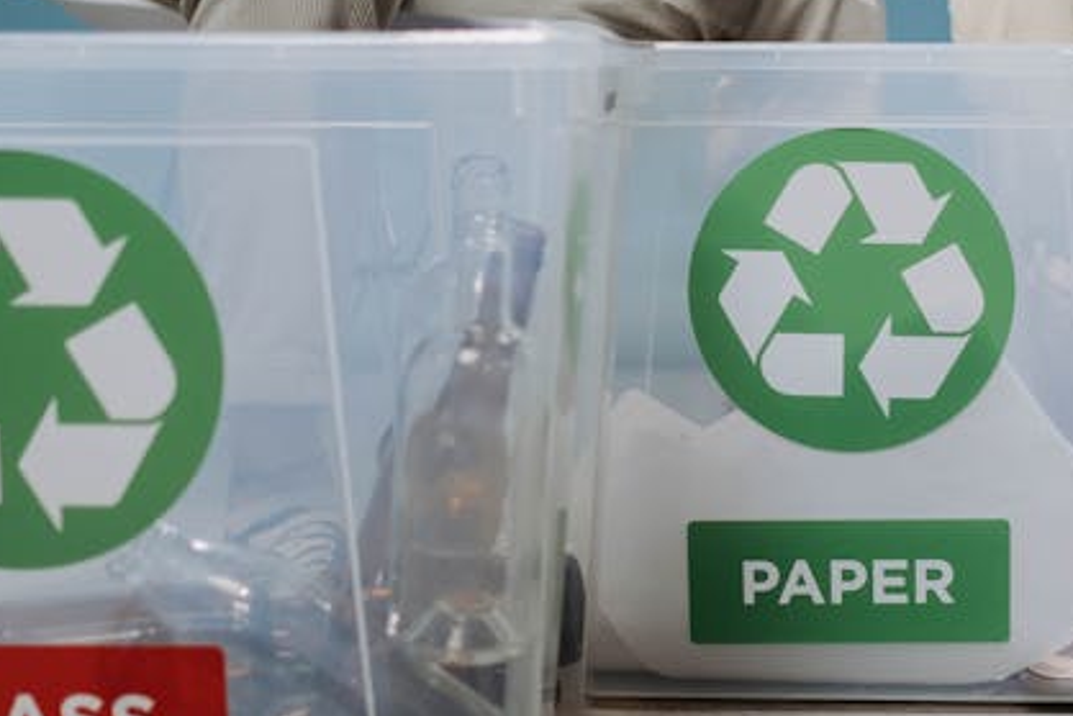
Tell me the distance between the camera and the clear plastic bin at (863, 378). 6.0 feet
please estimate depth for the surface at (288, 524) 5.1 feet
Give the depth of the clear glass bottle at (455, 445) relative to the camera. 5.2 feet
Taking depth into account, what's the distance between the clear plastic bin at (863, 378) and the surface at (930, 463)? 0.2 feet
I need to know if the surface at (707, 139) is closer than 9 feet to the camera. yes
